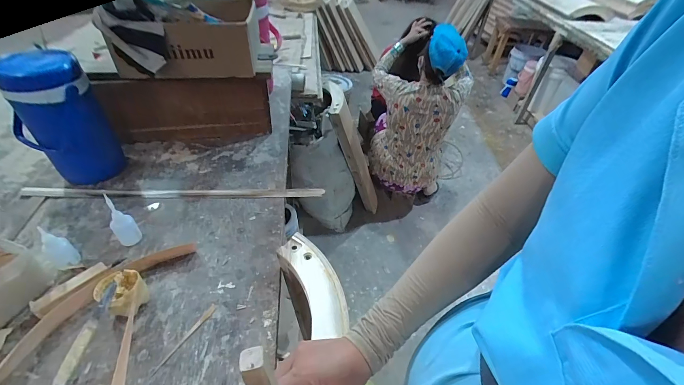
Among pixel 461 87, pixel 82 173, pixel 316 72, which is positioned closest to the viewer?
pixel 82 173

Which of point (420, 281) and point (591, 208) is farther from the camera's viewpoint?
point (420, 281)

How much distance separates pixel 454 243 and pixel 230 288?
0.350 metres

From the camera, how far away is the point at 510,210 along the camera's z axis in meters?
0.337

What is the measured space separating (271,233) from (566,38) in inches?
105.22

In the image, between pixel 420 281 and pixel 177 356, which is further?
pixel 177 356

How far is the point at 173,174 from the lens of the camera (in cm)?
69.2

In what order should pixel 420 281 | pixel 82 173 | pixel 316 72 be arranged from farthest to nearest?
1. pixel 316 72
2. pixel 82 173
3. pixel 420 281

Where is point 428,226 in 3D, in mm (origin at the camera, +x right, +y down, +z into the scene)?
(484, 194, 1781)

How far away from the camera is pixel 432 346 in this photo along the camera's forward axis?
324mm

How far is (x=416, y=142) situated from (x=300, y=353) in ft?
4.536

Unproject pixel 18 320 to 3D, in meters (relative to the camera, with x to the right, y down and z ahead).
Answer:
(-0.459, 0.182, 0.447)

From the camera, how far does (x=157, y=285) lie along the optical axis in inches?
19.50

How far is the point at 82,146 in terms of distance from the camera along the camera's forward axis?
59.9 centimetres

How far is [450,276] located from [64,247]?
57.9cm

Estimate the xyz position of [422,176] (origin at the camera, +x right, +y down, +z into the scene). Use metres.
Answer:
(0.430, -0.086, 1.687)

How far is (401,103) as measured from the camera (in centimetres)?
150.9

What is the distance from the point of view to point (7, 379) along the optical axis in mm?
394

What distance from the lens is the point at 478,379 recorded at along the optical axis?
265mm

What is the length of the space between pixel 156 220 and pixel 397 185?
1.325 m

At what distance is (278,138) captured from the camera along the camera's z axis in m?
0.829

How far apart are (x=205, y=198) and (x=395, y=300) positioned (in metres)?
0.456

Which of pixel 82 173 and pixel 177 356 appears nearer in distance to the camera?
pixel 177 356
